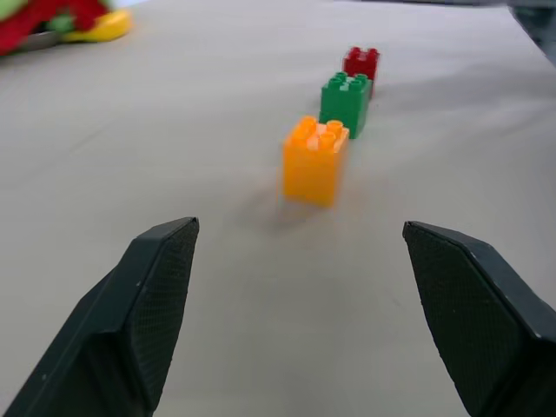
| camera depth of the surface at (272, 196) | 217 mm |
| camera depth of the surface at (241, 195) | 219 mm |
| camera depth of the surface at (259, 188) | 225 mm |
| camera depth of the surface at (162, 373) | 70 mm |
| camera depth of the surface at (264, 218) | 201 mm |
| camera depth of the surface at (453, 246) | 77 mm |
